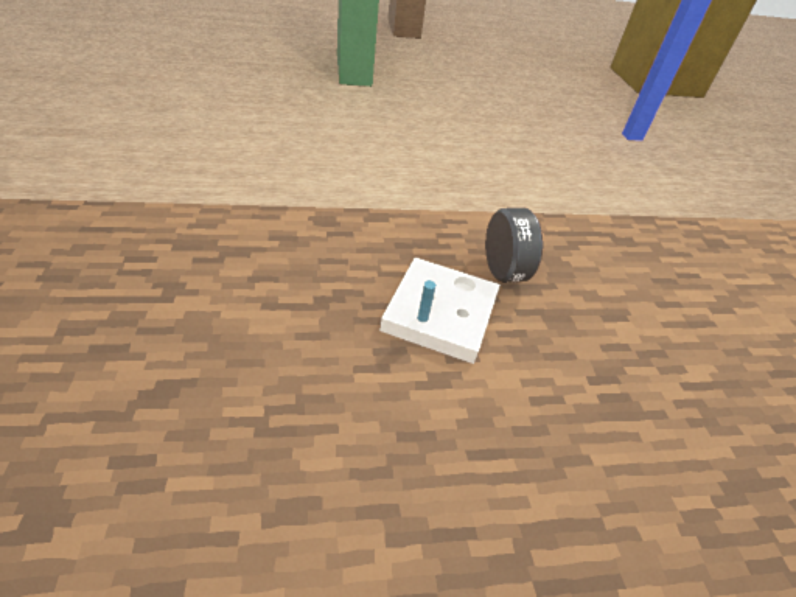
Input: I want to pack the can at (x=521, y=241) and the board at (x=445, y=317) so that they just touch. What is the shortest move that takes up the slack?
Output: About 0.4 inches
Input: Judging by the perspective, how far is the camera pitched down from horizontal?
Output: About 44°
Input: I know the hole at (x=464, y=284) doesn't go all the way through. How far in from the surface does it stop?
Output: About 0.4 inches
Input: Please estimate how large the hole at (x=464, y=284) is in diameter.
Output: About 1.0 inches
